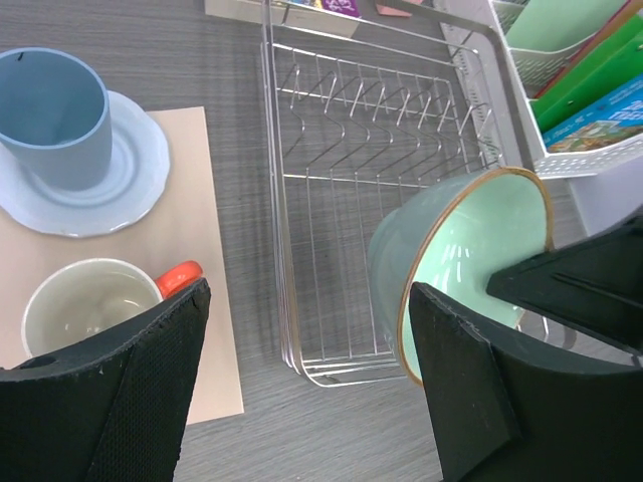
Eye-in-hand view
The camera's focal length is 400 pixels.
How far into the scene is the surface at column 544, row 450, counting from the camera? Use centimetres. It's 6.9 centimeters away.
what's the real distance the surface at column 530, row 360 to the surface at column 161, row 211
Use centimetres. Around 36.1 centimeters, point to point.
Guess how far the surface at column 530, row 360 is from the lens. Use centimetres. About 7.6 centimeters.
